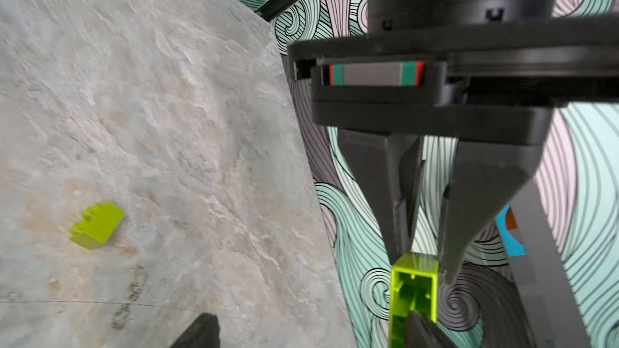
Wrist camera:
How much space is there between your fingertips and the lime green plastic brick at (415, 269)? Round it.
4 cm

